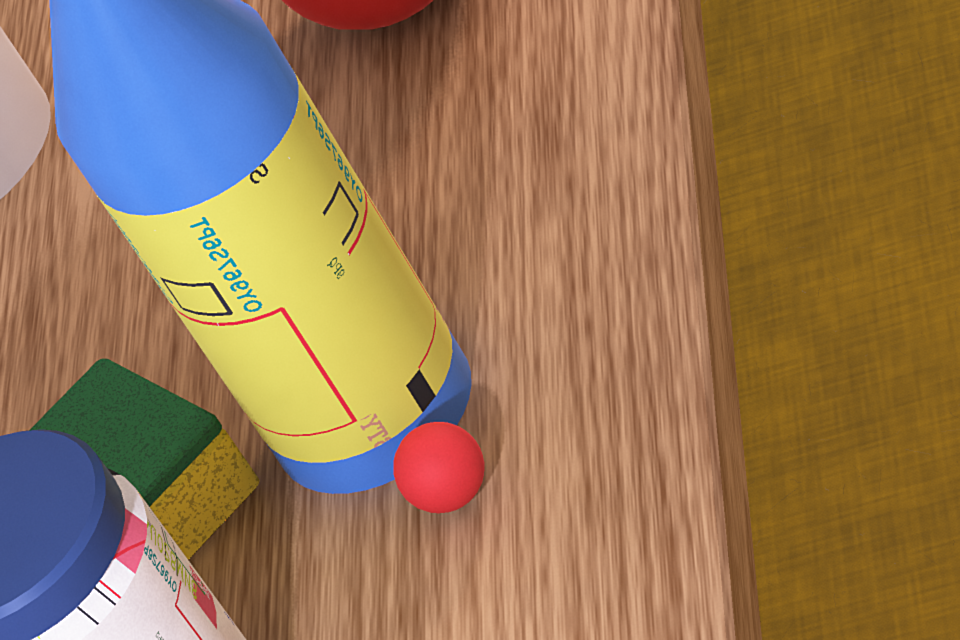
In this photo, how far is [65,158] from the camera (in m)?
1.161

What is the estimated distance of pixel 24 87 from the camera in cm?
116.7

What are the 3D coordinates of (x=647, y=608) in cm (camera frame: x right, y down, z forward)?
(4.6, 8.0, 90.7)

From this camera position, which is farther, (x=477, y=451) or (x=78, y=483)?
(x=477, y=451)

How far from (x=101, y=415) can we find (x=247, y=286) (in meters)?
0.102

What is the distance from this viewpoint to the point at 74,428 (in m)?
1.005

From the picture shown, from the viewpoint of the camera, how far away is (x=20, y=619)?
0.841 m

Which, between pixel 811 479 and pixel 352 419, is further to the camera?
pixel 811 479

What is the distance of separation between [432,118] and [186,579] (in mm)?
257

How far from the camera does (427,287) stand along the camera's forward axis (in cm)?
103.6

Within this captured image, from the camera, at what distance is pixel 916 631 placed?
1850mm

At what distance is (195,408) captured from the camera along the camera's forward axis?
0.989m

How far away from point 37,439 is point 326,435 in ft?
0.376

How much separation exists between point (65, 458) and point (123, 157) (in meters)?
0.085

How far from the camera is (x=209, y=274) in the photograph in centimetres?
92.2

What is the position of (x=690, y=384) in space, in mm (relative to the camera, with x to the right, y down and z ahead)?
(61, 19, 959)

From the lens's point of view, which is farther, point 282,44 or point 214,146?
point 282,44
